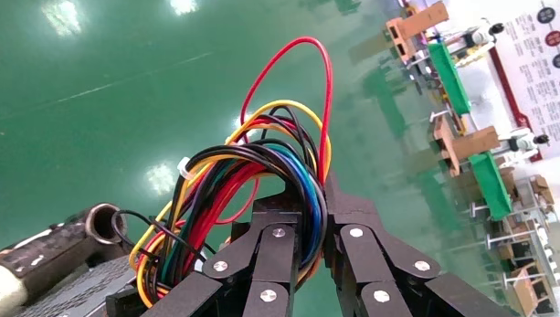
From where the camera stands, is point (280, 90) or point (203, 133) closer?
point (203, 133)

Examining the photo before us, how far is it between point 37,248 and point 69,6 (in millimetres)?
1417

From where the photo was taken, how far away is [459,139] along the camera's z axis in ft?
18.706

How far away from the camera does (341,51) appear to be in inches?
148.07

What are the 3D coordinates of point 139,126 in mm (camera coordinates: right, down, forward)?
(-513, -115, 1464)

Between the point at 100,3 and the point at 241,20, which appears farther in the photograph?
the point at 241,20

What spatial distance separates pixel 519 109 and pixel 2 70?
6.936 metres

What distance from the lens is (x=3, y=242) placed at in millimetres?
973

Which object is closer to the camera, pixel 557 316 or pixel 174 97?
pixel 174 97

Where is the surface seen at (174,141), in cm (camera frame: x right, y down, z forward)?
(-41.7, -6.7, 157.9)

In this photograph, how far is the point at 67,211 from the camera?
3.699 feet

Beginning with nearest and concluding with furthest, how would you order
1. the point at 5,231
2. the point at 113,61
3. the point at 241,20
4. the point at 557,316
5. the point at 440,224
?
the point at 5,231, the point at 113,61, the point at 241,20, the point at 440,224, the point at 557,316

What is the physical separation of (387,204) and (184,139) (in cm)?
229.6

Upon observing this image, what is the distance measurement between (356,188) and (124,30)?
1981 millimetres

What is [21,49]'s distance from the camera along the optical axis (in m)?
1.196

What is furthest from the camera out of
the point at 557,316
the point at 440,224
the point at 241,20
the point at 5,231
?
the point at 557,316

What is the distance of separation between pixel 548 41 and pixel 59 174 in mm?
6805

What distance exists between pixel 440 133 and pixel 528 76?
1867 mm

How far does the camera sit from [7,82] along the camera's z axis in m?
1.127

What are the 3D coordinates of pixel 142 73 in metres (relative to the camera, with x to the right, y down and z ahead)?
(-0.534, -0.330, 1.572)

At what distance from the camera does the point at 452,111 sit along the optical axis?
5807 mm

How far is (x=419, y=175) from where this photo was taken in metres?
4.717

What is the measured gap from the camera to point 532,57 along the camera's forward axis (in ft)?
19.638
